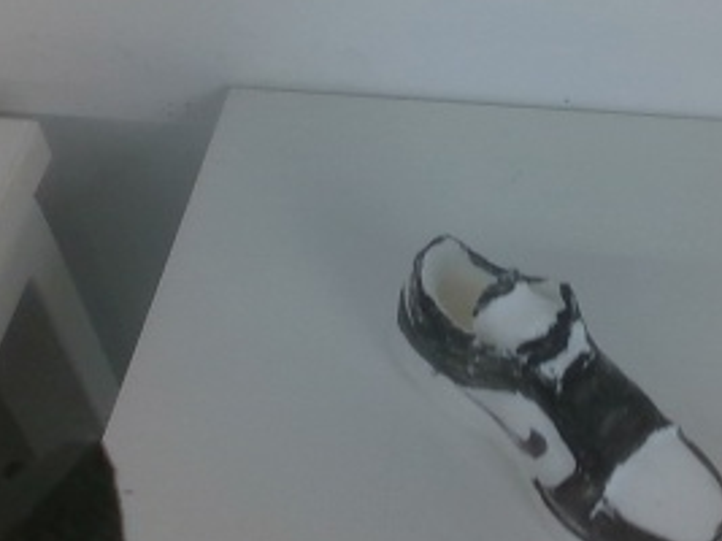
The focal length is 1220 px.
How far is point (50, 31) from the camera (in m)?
0.64
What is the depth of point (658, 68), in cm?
60.7
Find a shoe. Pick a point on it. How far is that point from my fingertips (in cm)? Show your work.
Where the fingertips would meet: pixel (505, 516), depth ≈ 11.9 cm
Shoe: pixel (631, 485), depth ≈ 43.5 cm
Ahead = object depth - fingertip depth = 43.5 - 11.9 = 31.6 cm
Right of the fingertips ≈ 5.5 cm
Down from the fingertips ≈ 7.1 cm
Straight-line distance = √(ahead² + right² + down²) = √(31.6² + 5.5² + 7.1²) = 32.9 cm
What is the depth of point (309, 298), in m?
0.55
